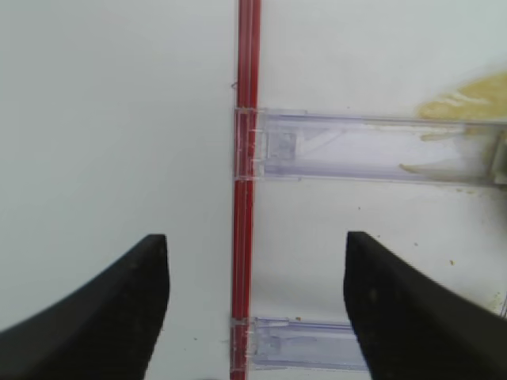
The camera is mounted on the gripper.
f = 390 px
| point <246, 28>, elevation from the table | 0.0 inches |
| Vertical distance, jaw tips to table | 3.8 inches |
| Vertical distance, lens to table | 7.8 inches |
